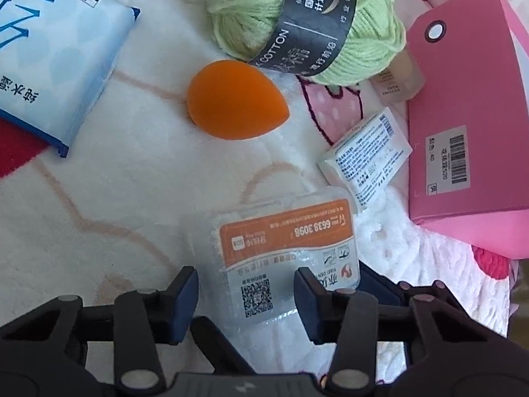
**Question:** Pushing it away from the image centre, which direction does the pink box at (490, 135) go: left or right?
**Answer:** right

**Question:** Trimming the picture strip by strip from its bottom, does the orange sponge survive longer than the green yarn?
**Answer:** no

